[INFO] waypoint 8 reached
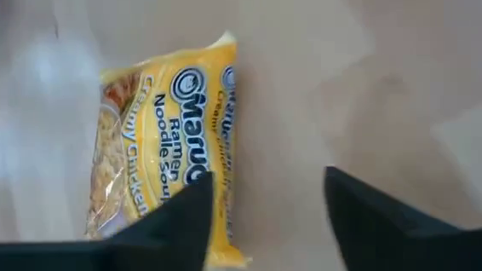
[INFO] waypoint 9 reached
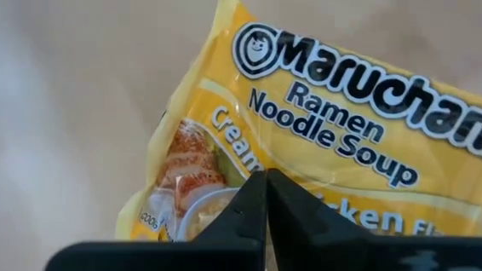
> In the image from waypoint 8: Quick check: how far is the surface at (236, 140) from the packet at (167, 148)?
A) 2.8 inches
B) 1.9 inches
B)
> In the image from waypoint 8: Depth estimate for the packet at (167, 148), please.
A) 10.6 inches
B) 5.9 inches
B)
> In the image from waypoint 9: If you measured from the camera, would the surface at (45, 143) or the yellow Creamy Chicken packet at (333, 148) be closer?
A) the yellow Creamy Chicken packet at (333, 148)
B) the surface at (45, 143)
A)
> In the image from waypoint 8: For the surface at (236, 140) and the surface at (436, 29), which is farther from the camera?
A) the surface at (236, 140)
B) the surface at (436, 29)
A)
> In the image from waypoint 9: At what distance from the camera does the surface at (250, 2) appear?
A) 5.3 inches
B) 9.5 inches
A)
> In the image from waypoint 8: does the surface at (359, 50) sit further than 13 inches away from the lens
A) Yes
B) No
B)
